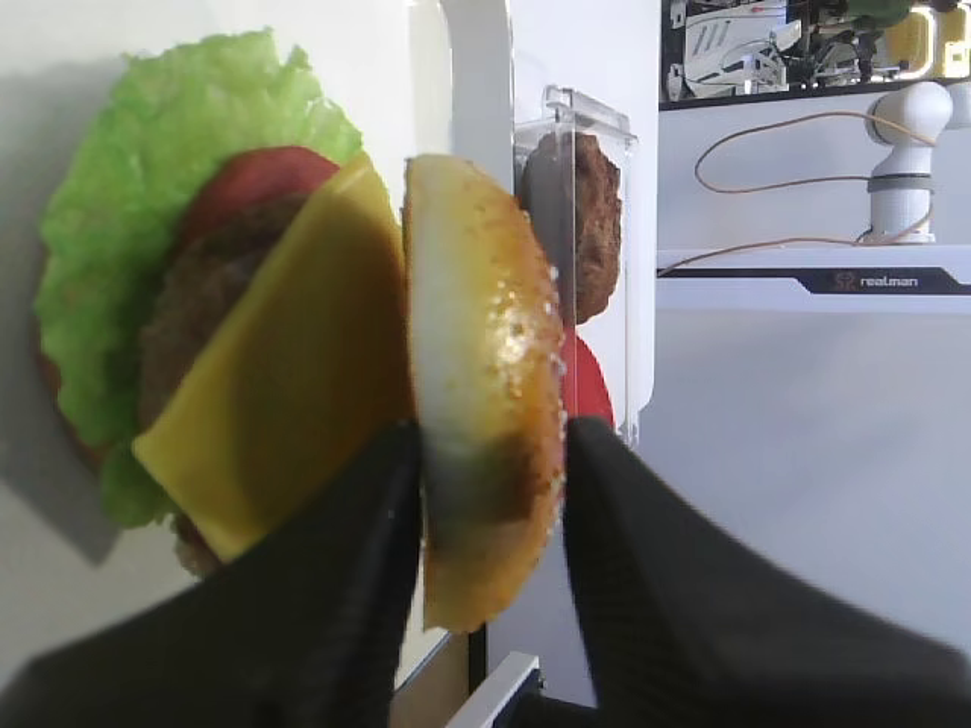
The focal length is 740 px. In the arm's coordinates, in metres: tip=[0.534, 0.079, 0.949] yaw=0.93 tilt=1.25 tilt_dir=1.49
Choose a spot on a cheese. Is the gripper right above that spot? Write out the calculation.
Cheese: pixel (290, 366)
Where the gripper would land: (164, 494)
Gap right in the picture ≈ -0.005 m (measured in the arm's xy plane; from this camera angle, the point appears right of the landing spot)
Gap up in the picture ≈ 0.023 m
Picture right, in the arm's axes = (cos(yaw), sin(yaw)) = (cos(0.93), sin(0.93)) = (0.598, 0.802)
Picture up, in the arm's axes = (-sin(yaw), cos(yaw)) = (-0.802, 0.598)
Move = gap right × picture right + gap up × picture up = -0.005 × (0.598, 0.802) + 0.023 × (-0.802, 0.598) = (-0.021, 0.010) m
Goal = tip + move = (0.534, 0.079) + (-0.021, 0.010) = (0.513, 0.089) m
Length of the move = √((-0.021)² + 0.010²) = 0.023 m
Lined up (within 0.02 m)? 0.023 ≥ 0.02, so no
